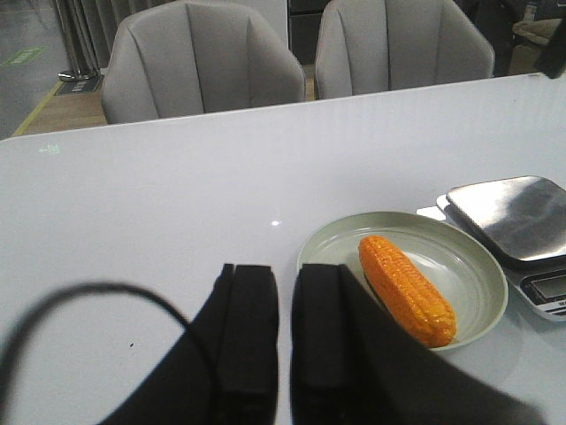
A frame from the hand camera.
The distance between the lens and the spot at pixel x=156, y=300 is 449 mm.
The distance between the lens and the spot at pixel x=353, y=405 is 78 mm.
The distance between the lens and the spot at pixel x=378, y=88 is 1240 mm.
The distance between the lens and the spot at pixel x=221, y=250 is 514 mm.
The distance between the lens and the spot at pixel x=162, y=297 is 453 mm.
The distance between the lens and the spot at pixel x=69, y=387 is 369 mm.
